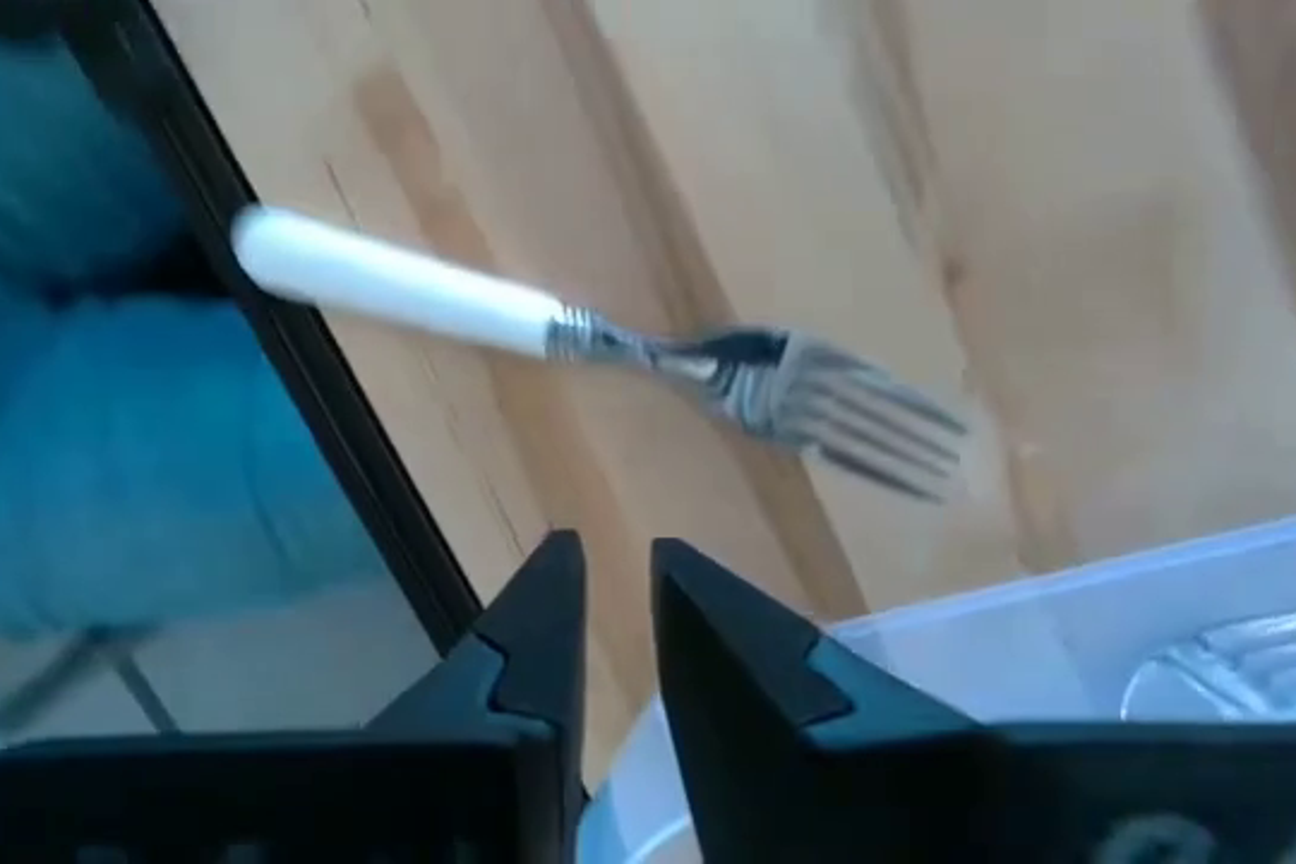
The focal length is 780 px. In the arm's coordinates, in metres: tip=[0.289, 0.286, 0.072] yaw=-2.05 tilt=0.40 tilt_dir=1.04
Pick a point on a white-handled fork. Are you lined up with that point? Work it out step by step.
White-handled fork: pixel (570, 330)
Spot straight below the gripper: (733, 415)
Offset right in the image ≈ -0.037 m
Offset up in the image ≈ 0.017 m
Image right, in the arm's axes = (cos(yaw), sin(yaw)) = (cos(-2.05), sin(-2.05)) = (-0.461, -0.887)
Image up, in the arm's axes = (-sin(yaw), cos(yaw)) = (0.887, -0.461)
Move = offset right × image right + offset up × image up = -0.037 × (-0.461, -0.887) + 0.017 × (0.887, -0.461) = (0.032, 0.025) m
New position = tip + move = (0.289, 0.286) + (0.032, 0.025) = (0.321, 0.311) m
Distance to move = √(0.032² + 0.025²) = 0.041 m
Lined up (within 0.02 m)? 0.041 ≥ 0.02, so no
